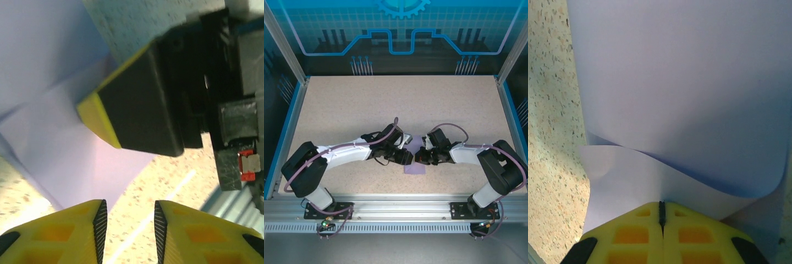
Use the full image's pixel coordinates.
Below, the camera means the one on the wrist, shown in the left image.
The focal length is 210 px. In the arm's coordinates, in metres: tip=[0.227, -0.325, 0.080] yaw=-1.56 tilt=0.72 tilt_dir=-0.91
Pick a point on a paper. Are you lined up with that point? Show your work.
Paper: at (61, 148)
Going straight down, the gripper lands at: (75, 175)
Offset right in the picture: about -0.010 m
Offset up in the picture: about 0.020 m
Picture right, in the arm's axes = (cos(yaw), sin(yaw)) = (cos(-1.56), sin(-1.56)) = (0.011, -1.000)
Picture up, in the arm's axes = (-sin(yaw), cos(yaw)) = (1.000, 0.011)
Move = offset right * picture right + offset up * picture up = -0.010 * (0.011, -1.000) + 0.020 * (1.000, 0.011) = (0.020, 0.010) m
New position = tip + move = (0.227, -0.325) + (0.020, 0.010) = (0.247, -0.315) m
Distance to move = sqrt(0.020^2 + 0.010^2) = 0.022 m
Lined up (within 0.02 m)? 0.022 >= 0.02, so no
